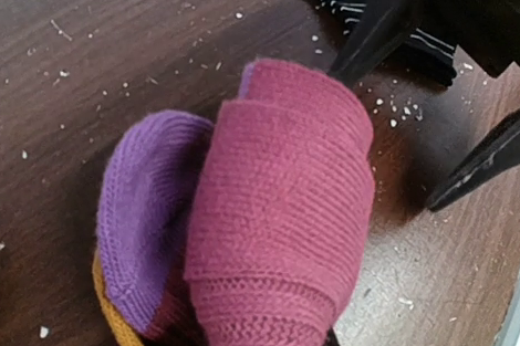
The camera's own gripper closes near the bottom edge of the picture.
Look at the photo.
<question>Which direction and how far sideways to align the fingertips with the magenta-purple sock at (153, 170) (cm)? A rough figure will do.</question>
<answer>3cm left</answer>
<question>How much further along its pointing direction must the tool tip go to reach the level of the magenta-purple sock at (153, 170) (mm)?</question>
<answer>approximately 25mm</answer>
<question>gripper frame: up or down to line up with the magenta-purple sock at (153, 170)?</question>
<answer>up</answer>
